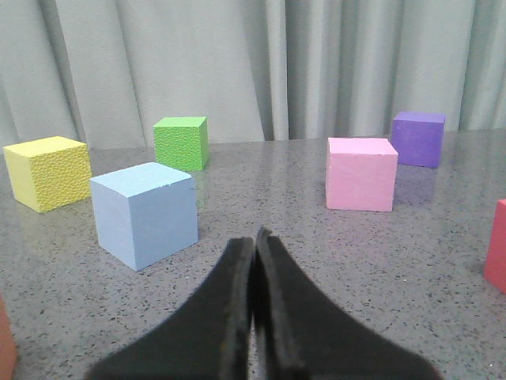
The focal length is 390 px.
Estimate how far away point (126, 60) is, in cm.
59.1
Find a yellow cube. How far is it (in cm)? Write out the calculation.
Position in the image: (47, 171)
Edge pixels: (10, 182), (90, 165)
Apparent size = √((90 - 10)² + (182 - 165)²) = 82 px
Physical size ≈ 8.5 cm
Distance from the camera = focal length · physical size / apparent size = 390 · 8.5 / 82 = 40.4 cm
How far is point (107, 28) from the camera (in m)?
0.567
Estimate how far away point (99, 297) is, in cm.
26.5
